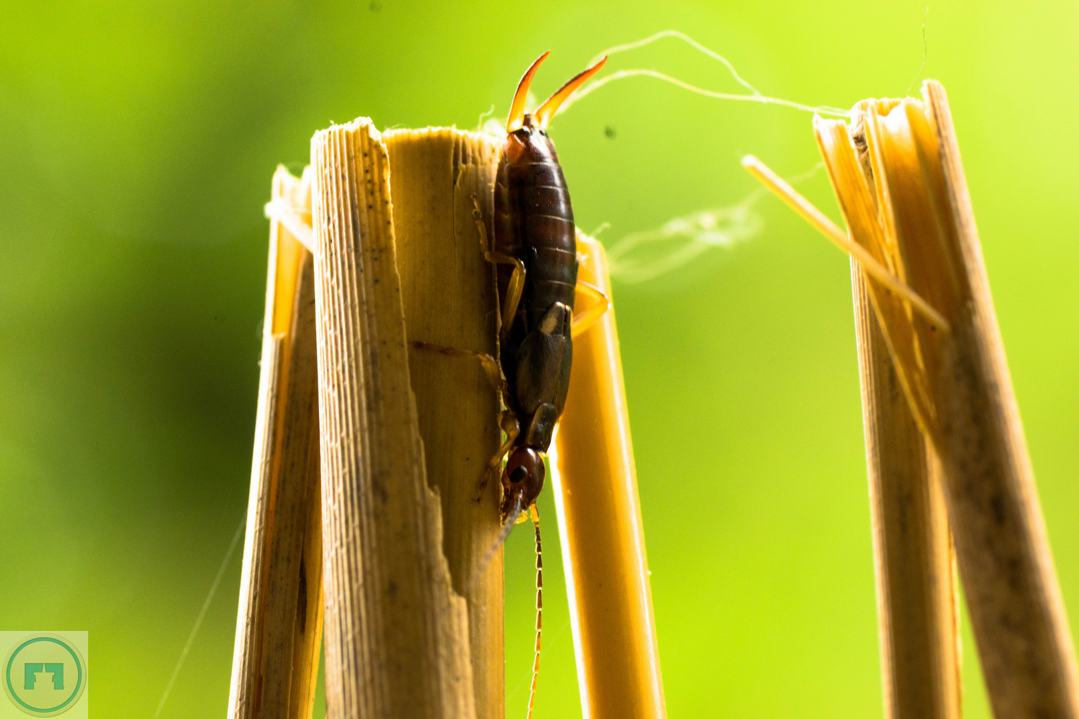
The true length of the earwig at (532,288), not its pixel size, is 1.5cm.
From the lens, the earwig at (532,288) is about 3.0cm away.
